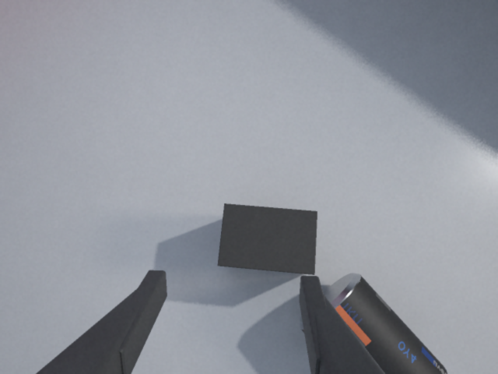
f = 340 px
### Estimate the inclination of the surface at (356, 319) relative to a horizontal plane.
5 deg

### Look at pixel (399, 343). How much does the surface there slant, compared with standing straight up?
62 deg

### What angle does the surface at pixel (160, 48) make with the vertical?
90 deg

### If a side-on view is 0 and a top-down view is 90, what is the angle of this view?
76 deg

